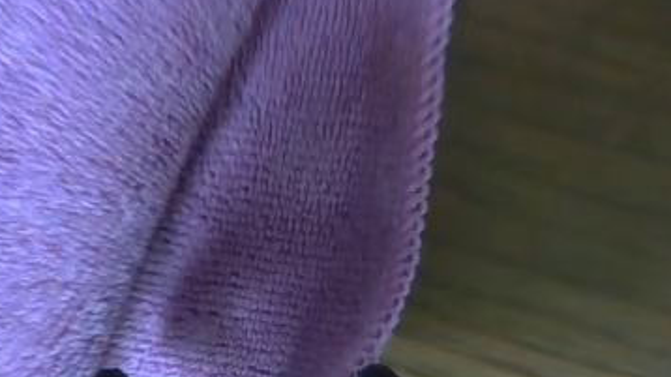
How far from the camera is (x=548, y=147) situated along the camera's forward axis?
0.110 m

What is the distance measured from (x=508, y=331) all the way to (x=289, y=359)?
40 millimetres

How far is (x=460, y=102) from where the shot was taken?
107 mm

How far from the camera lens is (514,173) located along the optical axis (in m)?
0.111

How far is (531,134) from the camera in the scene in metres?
0.110

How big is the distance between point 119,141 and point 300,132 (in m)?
0.032

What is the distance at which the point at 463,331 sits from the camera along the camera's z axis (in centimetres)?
11.5

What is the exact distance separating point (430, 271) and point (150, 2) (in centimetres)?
6.8

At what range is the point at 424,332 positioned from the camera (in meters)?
0.115

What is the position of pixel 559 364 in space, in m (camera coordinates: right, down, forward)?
(0.040, 0.032, 0.119)

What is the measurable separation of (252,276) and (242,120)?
28mm

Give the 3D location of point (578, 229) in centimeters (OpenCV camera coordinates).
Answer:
(4.1, 0.7, 11.4)

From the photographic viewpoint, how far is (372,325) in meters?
0.111

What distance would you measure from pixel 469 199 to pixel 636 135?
0.029 m

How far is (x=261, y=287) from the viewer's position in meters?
0.108

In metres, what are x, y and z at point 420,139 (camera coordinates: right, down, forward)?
(0.014, -0.008, 0.107)

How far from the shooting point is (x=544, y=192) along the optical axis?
0.112 meters
